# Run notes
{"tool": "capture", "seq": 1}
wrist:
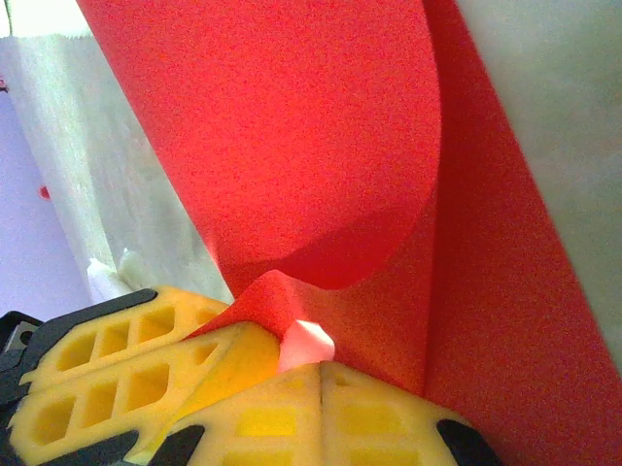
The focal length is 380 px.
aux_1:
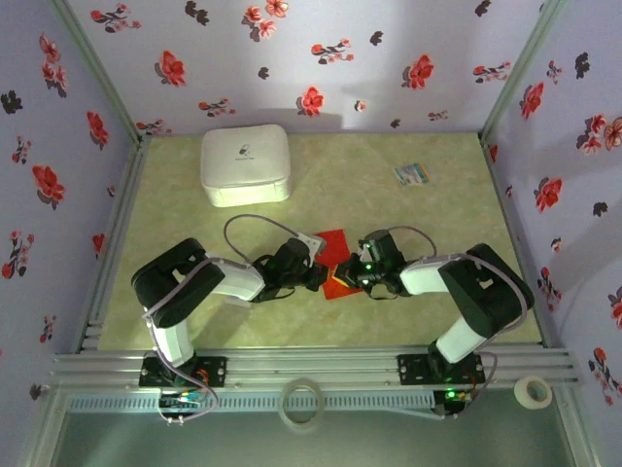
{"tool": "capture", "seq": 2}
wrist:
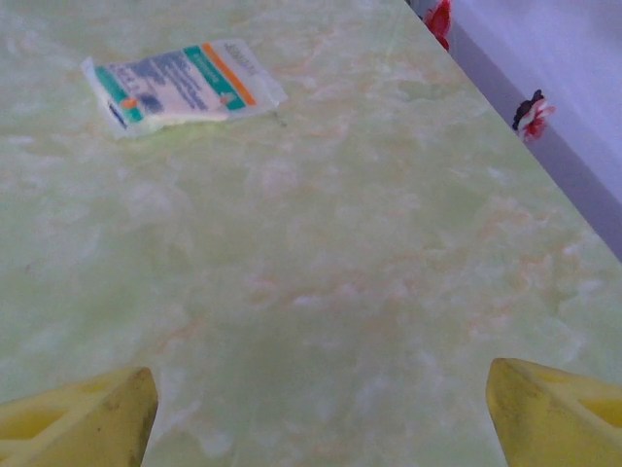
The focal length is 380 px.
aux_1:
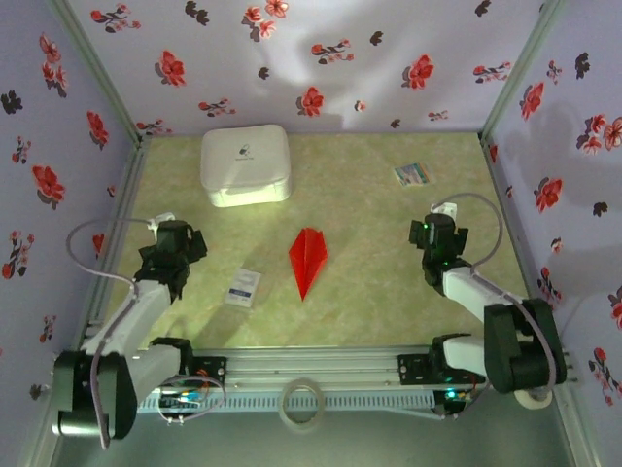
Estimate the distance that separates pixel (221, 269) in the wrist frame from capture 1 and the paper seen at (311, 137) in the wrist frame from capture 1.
around 6.3 centimeters

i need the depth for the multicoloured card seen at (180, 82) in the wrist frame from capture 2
around 27.8 centimeters

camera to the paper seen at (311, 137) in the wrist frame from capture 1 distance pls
around 6.9 centimeters

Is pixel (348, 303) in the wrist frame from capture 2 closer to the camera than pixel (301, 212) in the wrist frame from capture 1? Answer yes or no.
no

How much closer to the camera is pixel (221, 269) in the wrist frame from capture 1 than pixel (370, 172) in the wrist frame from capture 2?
14.3 centimeters

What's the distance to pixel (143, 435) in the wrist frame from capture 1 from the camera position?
around 8.0 centimeters

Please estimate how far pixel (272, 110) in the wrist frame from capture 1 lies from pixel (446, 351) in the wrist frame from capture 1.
around 5.4 centimeters

